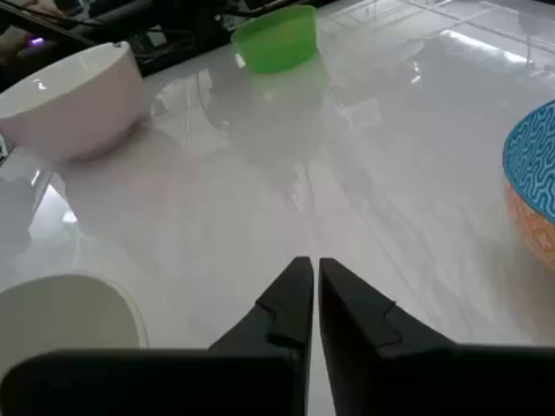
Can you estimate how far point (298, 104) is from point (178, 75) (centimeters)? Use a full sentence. The 3D distance between point (178, 75) and point (298, 104) comes to 26.1 centimeters.
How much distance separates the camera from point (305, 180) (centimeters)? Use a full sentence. The camera is separated from point (305, 180) by 29.6 centimeters.
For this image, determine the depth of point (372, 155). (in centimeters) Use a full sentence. Point (372, 155) is at a depth of 29.3 centimeters.
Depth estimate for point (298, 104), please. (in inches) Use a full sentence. Looking through the camera, point (298, 104) is about 15.3 inches away.
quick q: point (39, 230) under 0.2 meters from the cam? no
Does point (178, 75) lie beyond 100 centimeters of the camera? no
